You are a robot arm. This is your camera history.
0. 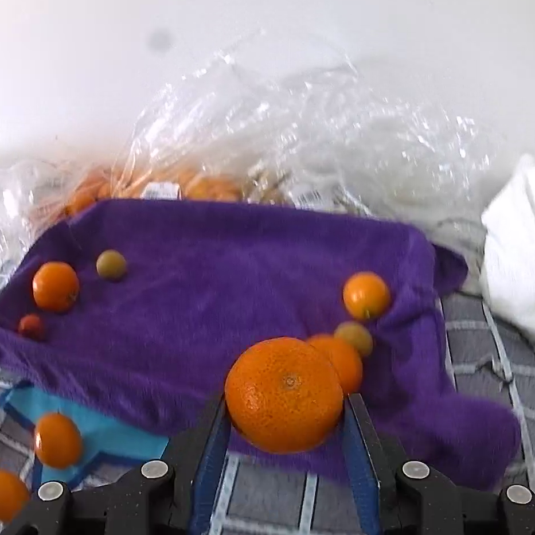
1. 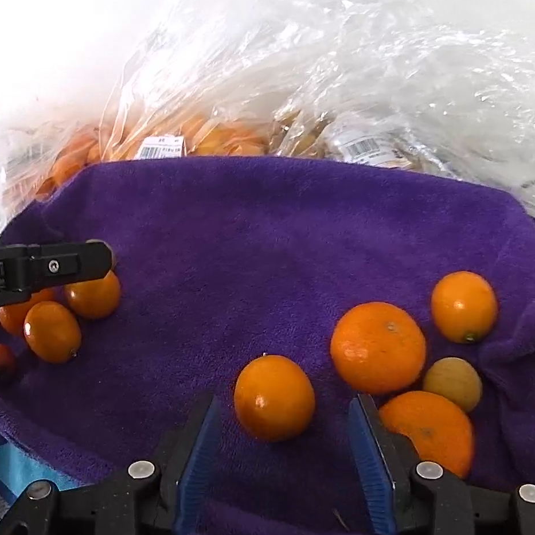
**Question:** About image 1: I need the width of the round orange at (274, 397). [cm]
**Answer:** That'd be about 3.0 cm.

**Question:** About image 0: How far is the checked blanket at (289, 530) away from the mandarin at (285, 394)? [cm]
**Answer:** ~9.2 cm

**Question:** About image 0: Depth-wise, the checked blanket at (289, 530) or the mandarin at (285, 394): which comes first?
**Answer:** The mandarin, it seems.

